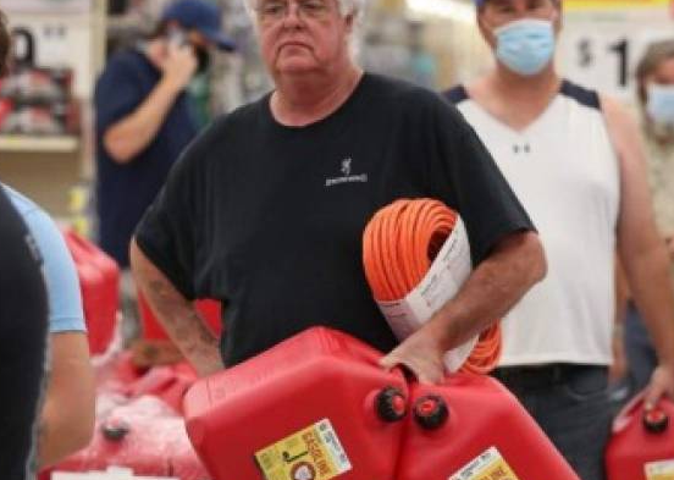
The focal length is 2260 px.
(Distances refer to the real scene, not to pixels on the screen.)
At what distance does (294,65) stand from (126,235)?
351 centimetres

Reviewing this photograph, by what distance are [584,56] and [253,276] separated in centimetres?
497

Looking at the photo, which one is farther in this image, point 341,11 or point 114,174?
point 114,174

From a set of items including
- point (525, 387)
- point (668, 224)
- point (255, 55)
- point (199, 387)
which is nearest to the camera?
point (199, 387)

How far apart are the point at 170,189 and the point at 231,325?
306 mm

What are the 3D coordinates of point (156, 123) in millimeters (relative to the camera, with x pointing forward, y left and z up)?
(7002, 558, 359)

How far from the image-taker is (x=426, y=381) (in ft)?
11.0

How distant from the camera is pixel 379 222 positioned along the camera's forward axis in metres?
3.40

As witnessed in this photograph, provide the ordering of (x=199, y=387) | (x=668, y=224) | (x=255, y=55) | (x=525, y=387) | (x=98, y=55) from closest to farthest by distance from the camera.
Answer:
(x=199, y=387)
(x=525, y=387)
(x=668, y=224)
(x=98, y=55)
(x=255, y=55)

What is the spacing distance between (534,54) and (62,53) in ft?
12.9

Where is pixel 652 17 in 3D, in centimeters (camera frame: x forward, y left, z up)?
(847, -118, 83)

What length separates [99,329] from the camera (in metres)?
4.93

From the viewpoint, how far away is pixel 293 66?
353cm

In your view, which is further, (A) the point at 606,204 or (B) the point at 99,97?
(B) the point at 99,97

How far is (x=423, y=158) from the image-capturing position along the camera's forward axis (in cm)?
353

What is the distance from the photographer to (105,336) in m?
5.02

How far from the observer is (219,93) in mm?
9363

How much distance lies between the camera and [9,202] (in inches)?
97.8

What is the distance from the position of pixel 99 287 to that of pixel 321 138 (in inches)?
54.7

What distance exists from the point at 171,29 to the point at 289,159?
12.5 feet

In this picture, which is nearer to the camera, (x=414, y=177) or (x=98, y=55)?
(x=414, y=177)

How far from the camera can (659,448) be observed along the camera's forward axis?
4744 millimetres

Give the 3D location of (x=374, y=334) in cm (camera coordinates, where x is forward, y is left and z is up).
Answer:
(349, -6, -15)
